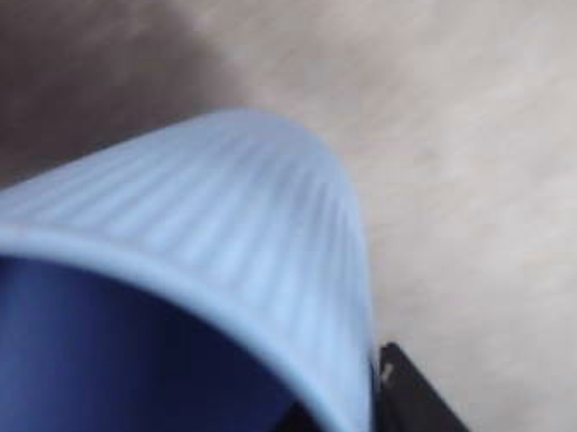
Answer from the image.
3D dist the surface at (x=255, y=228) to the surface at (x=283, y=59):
16.3 centimetres.
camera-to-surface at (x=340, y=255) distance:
17.1 centimetres.
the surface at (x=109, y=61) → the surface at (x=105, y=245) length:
17.9 centimetres.
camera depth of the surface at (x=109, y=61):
25.1 centimetres.
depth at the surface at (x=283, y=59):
26.7 centimetres.
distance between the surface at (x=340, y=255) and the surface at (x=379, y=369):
4.9 centimetres.
